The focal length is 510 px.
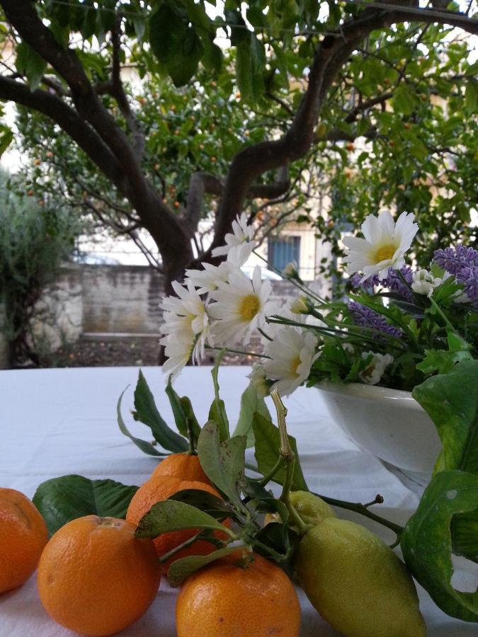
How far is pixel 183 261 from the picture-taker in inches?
86.3

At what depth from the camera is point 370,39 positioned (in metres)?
1.87

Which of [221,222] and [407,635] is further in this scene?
[221,222]

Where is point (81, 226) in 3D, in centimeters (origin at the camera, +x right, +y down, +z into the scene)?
(-127, -74, 411)

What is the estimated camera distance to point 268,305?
1.11 ft

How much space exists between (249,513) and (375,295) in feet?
0.72

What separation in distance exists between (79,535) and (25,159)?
4.57 m

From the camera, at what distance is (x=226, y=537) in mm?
280

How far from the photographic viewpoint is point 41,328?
3.97 metres

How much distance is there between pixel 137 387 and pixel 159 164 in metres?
2.55

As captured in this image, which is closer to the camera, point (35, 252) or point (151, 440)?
point (151, 440)

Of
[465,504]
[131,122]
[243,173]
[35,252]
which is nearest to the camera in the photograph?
[465,504]

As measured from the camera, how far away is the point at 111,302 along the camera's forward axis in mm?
4773

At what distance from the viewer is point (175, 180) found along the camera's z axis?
123 inches

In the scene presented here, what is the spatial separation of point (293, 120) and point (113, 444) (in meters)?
1.44

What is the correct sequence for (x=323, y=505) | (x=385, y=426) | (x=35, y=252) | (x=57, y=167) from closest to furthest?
(x=323, y=505)
(x=385, y=426)
(x=57, y=167)
(x=35, y=252)

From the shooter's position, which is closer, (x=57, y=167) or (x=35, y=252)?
(x=57, y=167)

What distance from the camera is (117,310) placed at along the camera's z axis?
4.78 metres

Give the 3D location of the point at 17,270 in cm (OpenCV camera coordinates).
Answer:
(-156, -34, 360)

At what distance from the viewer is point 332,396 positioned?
15.9 inches

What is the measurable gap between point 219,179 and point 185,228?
46 cm

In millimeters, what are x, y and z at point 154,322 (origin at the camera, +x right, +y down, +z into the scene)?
(-799, 37, 4820)

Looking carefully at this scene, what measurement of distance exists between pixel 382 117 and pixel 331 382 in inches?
56.5
